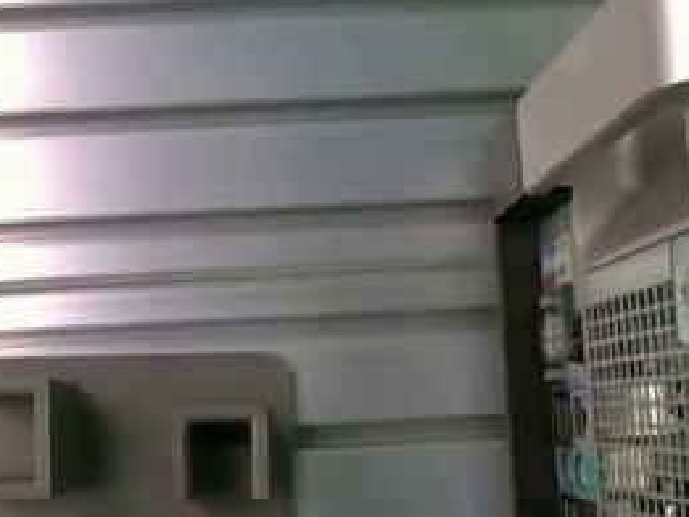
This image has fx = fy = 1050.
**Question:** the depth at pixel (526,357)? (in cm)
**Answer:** Somewhere near 36.6 cm.

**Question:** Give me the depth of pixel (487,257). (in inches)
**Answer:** About 15.3 in.

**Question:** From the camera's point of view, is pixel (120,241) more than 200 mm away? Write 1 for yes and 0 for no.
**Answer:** 1

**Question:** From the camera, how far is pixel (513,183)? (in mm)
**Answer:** About 348 mm.

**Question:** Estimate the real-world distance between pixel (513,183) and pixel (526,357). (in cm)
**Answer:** Close to 6.2 cm.

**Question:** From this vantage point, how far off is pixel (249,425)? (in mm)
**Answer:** About 335 mm from the camera.

